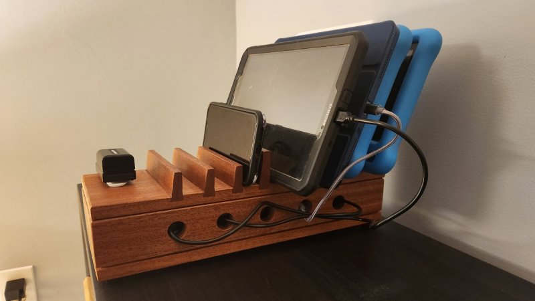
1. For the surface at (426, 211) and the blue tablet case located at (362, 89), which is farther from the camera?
the surface at (426, 211)
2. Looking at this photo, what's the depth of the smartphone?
about 474 mm
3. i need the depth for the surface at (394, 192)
about 589 mm
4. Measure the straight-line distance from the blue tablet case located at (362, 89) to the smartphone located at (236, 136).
about 151 mm
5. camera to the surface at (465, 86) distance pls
about 494 mm
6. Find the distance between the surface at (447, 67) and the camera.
about 511 mm
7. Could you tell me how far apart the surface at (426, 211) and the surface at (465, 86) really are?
about 167 mm
